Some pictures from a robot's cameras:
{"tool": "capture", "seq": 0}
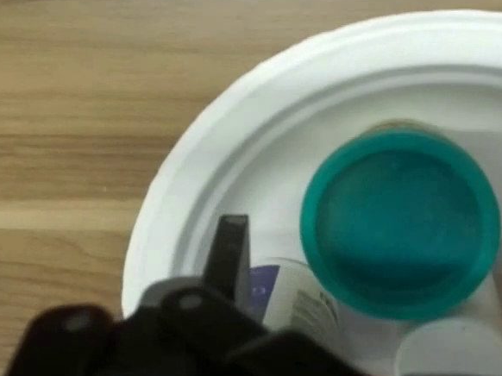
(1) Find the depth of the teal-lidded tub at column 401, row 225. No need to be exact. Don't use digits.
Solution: Sixteen centimetres
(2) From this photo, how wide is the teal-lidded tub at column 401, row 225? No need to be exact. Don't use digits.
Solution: Five centimetres
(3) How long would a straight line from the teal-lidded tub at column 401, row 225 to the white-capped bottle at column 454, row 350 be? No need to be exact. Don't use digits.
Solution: Four centimetres
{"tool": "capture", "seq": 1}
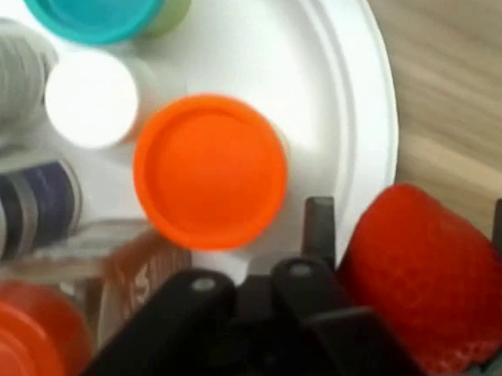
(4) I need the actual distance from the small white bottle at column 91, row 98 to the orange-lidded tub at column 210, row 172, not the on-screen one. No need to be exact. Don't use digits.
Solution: Five centimetres
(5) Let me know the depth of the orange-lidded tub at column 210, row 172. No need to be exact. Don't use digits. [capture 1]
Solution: Twenty-one centimetres
